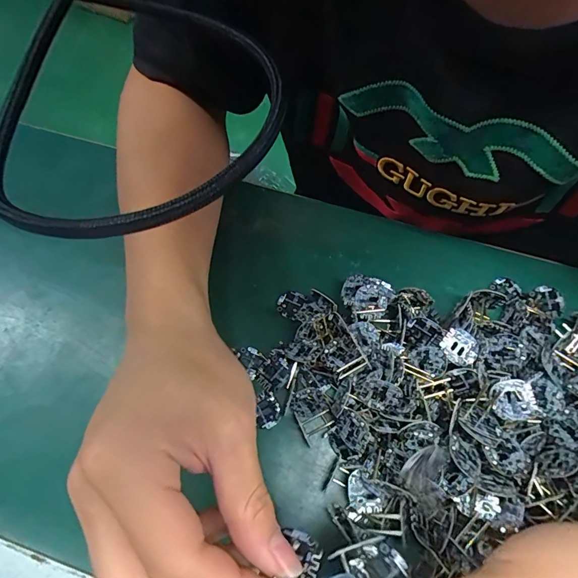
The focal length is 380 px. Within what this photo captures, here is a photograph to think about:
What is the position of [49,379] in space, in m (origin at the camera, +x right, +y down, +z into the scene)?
(-0.168, 0.064, 0.270)

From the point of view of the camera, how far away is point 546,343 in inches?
9.88

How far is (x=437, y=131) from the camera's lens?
0.725 feet

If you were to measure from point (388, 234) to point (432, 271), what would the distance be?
46 millimetres

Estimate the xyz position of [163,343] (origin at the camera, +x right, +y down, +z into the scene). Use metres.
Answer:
(-0.056, 0.024, 0.171)

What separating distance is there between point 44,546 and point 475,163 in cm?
34.9

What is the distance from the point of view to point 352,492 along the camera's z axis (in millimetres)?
223

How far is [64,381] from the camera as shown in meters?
0.27

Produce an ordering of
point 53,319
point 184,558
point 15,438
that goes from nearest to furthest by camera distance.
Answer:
1. point 184,558
2. point 15,438
3. point 53,319

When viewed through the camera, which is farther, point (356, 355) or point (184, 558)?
point (356, 355)

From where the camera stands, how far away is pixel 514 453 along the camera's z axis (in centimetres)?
21.5

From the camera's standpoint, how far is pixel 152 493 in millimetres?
124

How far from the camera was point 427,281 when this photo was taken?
301 millimetres

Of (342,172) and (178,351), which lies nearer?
(178,351)

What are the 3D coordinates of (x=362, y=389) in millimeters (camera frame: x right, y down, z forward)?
(44, 60, 231)

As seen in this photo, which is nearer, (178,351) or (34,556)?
(178,351)

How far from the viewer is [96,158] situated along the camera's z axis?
0.36 meters

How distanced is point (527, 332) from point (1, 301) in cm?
37.5

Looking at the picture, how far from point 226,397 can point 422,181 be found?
199 mm

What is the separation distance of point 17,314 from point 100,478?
0.22 meters

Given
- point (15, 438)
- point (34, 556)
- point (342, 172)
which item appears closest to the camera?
point (34, 556)

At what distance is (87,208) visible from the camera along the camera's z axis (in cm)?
37.8

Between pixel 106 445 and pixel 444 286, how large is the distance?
25.5 cm
